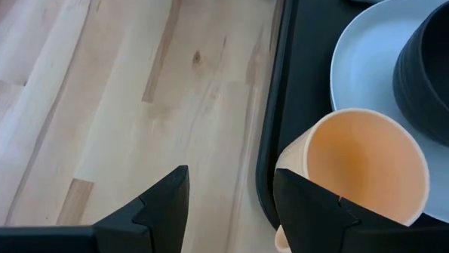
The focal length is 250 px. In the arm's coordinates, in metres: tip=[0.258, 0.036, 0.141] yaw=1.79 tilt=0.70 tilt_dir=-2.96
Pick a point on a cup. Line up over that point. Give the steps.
Cup: at (362, 165)
Going straight down, the gripper lands at: (216, 202)
Offset right in the picture ≈ 0.131 m
Offset up in the picture ≈ 0.028 m
Picture right, in the arm's axes = (cos(yaw), sin(yaw)) = (cos(1.79), sin(1.79)) = (-0.217, 0.976)
Picture up, in the arm's axes = (-sin(yaw), cos(yaw)) = (-0.976, -0.217)
Move = offset right × picture right + offset up × picture up = 0.131 × (-0.217, 0.976) + 0.028 × (-0.976, -0.217) = (-0.056, 0.122) m
Target = tip + move = (0.258, 0.036) + (-0.056, 0.122) = (0.202, 0.158) m
Distance to move = √((-0.056)² + 0.122²) = 0.134 m
Lined up to begin with (within 0.02 m)? 0.134 ≥ 0.02, so no
